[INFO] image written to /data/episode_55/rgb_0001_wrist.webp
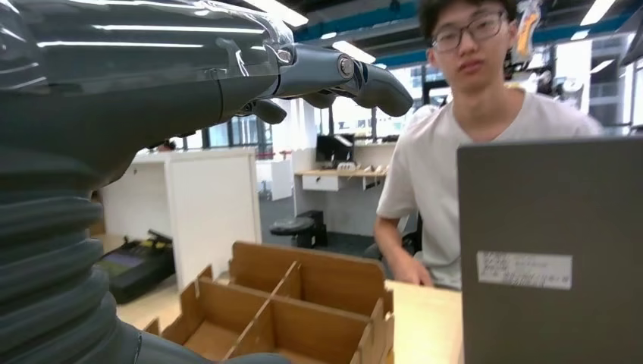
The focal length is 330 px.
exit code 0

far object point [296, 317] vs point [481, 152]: Point [296, 317].
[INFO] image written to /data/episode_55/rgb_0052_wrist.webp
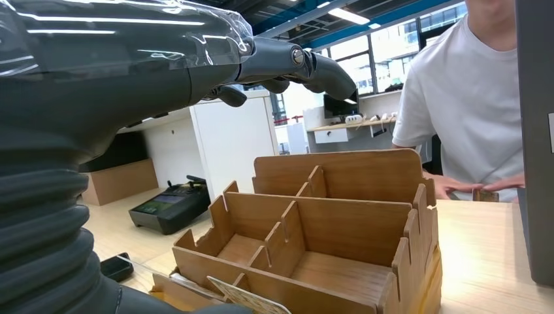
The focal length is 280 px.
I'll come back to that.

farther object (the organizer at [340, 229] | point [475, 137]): Point [475, 137].
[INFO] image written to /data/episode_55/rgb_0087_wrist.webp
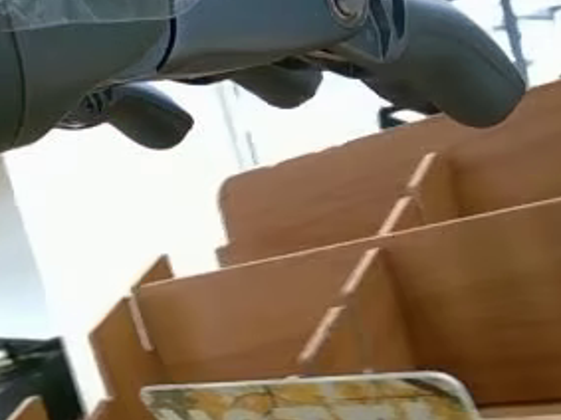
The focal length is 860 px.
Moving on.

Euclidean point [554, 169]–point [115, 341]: 5.8 inches.
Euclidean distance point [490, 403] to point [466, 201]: 2.7 inches.
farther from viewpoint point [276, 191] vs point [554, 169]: Point [276, 191].
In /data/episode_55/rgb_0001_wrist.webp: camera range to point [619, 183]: 7.9 inches.
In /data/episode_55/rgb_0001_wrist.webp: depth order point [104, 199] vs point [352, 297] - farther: Point [104, 199].
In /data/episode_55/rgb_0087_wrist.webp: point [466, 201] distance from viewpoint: 10.4 inches.
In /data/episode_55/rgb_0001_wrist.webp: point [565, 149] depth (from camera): 8.2 inches.
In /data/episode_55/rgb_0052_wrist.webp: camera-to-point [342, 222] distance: 8.7 inches.
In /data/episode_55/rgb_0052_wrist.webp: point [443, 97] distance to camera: 25.6 inches.
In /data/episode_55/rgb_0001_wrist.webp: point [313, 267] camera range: 12.9 inches.
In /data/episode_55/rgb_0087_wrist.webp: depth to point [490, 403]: 8.7 inches.
